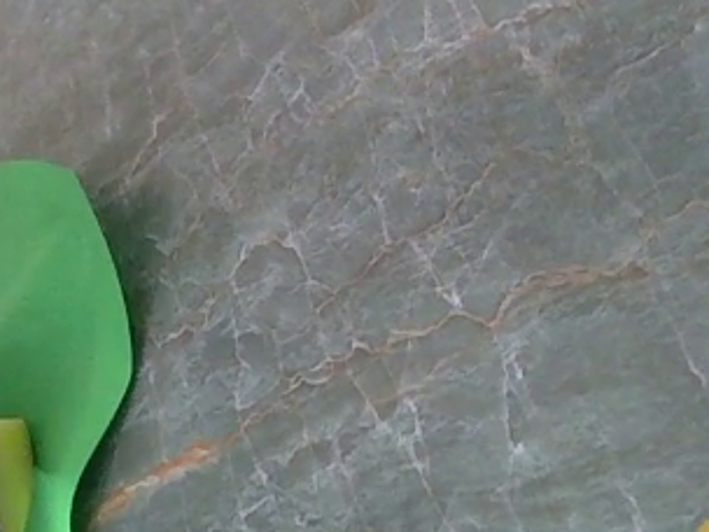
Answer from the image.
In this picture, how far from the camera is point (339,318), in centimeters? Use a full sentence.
Seen from the camera, point (339,318) lies at a depth of 20.2 centimeters.
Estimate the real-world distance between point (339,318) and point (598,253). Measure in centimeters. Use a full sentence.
In the real scene, point (339,318) and point (598,253) are separated by 6.0 centimeters, point to point.
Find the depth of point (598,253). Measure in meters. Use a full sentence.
In camera coordinates, point (598,253) has a depth of 0.166 meters.
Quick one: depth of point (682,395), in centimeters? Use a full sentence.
Point (682,395) is at a depth of 15.2 centimeters.
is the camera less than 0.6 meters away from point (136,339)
yes
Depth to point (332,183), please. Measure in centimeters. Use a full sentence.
The depth of point (332,183) is 21.1 centimeters.
